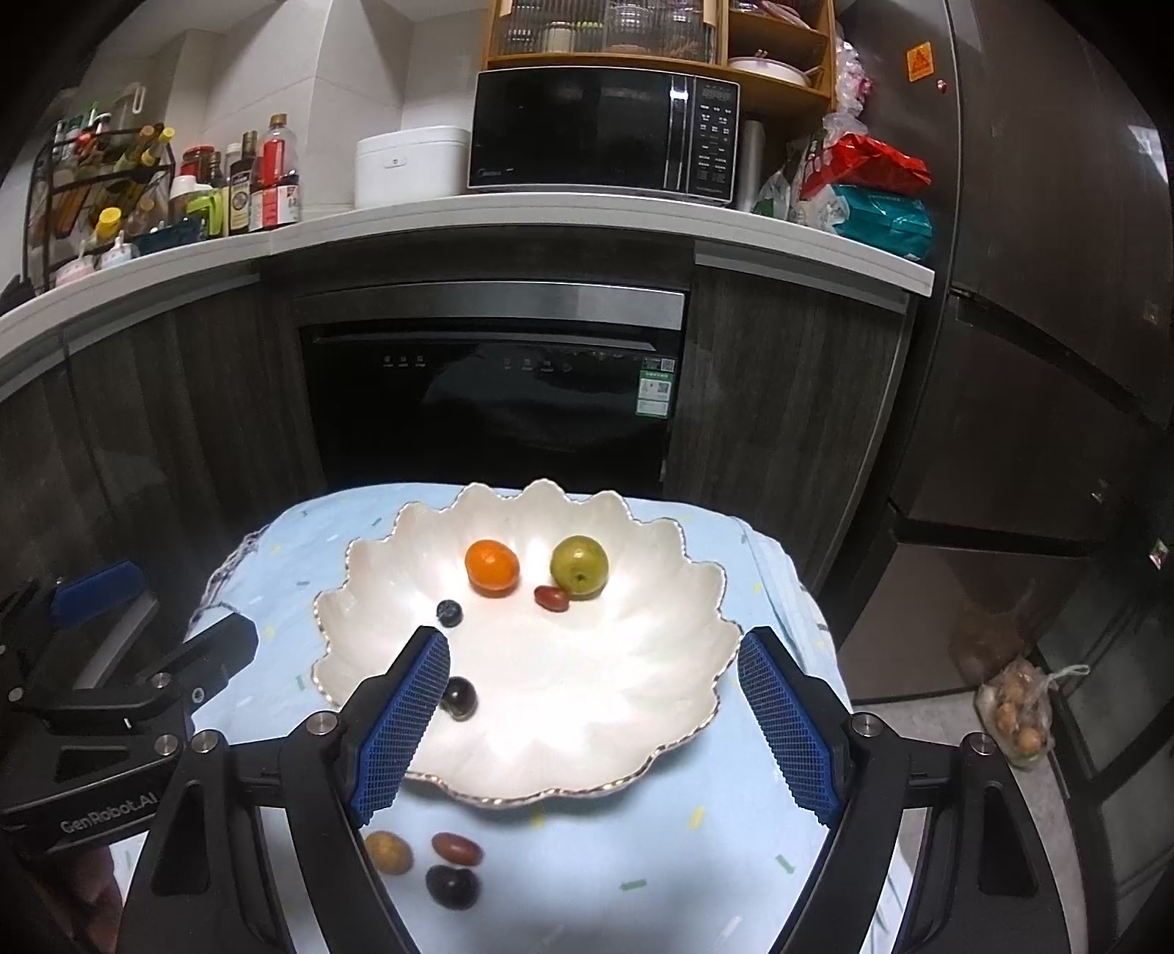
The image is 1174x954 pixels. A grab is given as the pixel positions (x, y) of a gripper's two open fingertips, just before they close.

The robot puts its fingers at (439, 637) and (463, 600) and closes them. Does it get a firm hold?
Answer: Yes

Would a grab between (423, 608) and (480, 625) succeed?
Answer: Yes

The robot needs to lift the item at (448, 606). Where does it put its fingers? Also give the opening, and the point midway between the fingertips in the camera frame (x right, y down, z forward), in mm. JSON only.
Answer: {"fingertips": [[423, 623], [475, 611]], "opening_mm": 43, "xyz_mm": [-115, 89, 340]}

